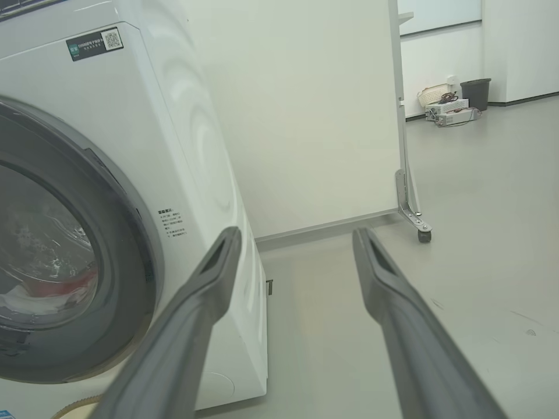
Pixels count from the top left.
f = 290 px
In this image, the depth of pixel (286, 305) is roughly 81 cm.
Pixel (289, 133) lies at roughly 93 cm from the camera.
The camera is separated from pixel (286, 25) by 84 cm.
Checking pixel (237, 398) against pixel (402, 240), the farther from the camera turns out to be pixel (402, 240).
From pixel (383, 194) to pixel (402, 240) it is 17 cm.
